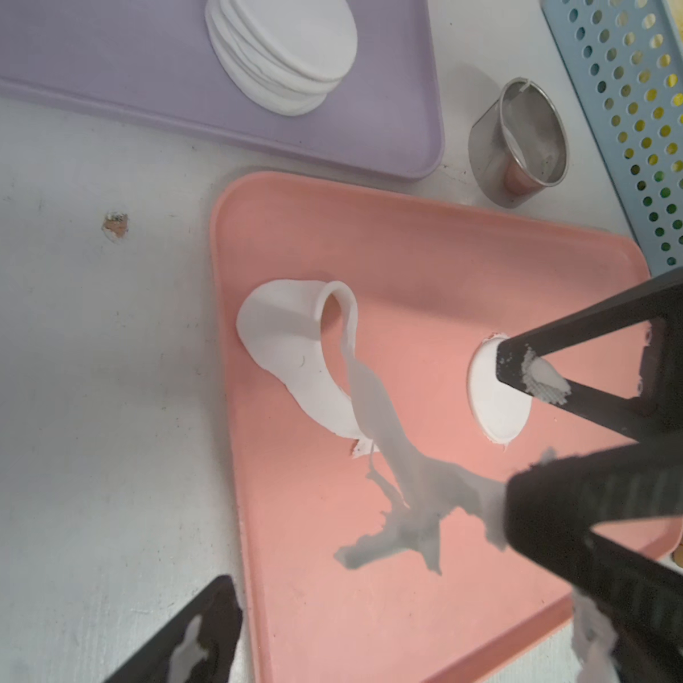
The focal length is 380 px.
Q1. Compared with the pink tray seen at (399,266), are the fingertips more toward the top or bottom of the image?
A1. bottom

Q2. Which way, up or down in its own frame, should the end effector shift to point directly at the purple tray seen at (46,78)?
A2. up

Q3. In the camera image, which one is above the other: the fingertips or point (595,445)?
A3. point (595,445)

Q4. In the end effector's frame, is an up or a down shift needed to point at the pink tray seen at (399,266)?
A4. up

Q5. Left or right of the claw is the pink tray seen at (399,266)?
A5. right

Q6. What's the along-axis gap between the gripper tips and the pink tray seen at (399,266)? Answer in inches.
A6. 7.3 in

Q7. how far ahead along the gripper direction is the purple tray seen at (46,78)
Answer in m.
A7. 0.140 m

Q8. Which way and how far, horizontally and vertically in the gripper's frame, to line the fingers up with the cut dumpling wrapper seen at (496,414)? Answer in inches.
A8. right by 3.3 in, down by 2.7 in

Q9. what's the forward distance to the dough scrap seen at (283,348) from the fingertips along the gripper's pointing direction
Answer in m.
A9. 0.121 m

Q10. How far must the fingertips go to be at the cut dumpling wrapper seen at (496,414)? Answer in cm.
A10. 19.6 cm

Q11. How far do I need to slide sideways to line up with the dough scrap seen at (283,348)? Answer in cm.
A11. left by 5.0 cm

